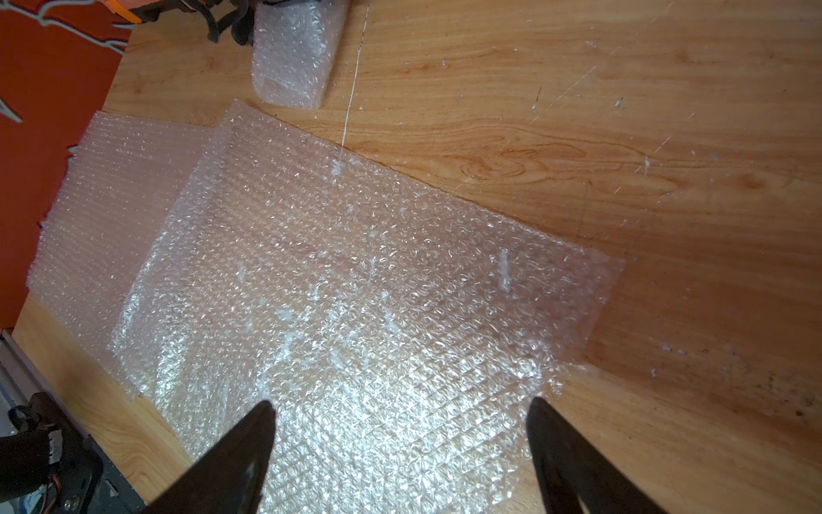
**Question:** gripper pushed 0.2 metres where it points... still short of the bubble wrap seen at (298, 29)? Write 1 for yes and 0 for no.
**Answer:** 1

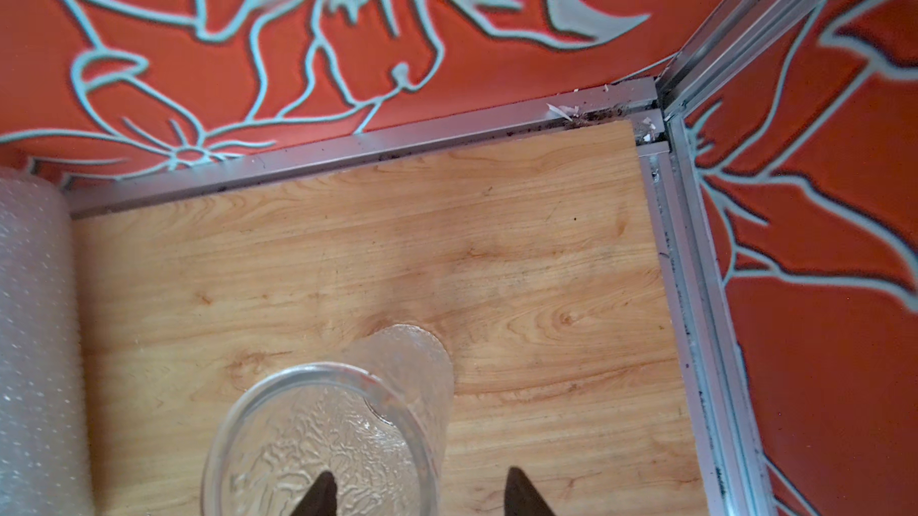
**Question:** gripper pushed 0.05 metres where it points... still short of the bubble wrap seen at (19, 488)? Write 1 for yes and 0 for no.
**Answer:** 1

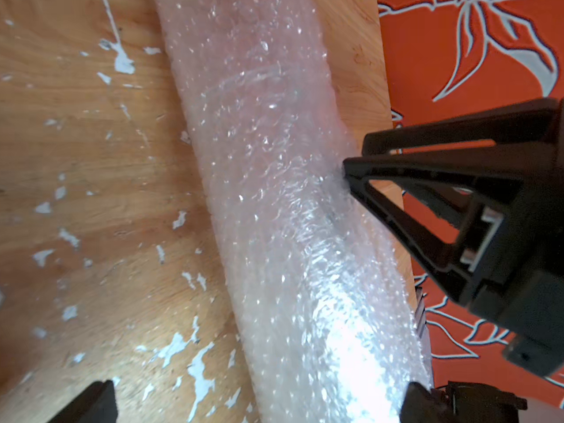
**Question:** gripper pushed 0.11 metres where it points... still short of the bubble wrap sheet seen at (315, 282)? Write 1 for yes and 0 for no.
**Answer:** 0

